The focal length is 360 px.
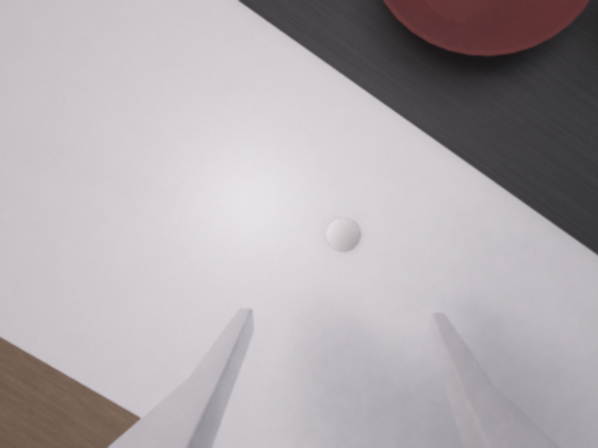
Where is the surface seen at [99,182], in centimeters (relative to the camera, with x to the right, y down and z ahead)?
(-13.8, -2.9, 26.7)

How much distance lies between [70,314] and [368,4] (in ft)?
0.97

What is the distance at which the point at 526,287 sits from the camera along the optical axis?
0.22 m

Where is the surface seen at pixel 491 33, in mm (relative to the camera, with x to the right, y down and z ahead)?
(125, -124, 219)

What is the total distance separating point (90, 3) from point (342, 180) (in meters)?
0.23

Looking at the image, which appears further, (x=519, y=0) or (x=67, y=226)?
(x=67, y=226)

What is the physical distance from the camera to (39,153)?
0.903 ft

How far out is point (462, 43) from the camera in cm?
21.2

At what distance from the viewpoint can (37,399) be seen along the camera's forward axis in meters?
1.22

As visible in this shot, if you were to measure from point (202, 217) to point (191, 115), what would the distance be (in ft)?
0.24

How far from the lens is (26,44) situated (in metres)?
0.28

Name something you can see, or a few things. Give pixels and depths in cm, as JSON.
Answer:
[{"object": "coin", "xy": [343, 234], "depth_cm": 23.6}]

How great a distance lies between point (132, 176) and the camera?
0.26 meters

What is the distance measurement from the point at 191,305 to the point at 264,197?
0.292ft

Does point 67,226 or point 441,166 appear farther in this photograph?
point 67,226

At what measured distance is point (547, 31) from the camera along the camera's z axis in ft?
0.66

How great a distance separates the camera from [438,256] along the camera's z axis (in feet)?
0.75

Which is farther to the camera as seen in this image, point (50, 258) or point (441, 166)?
point (50, 258)
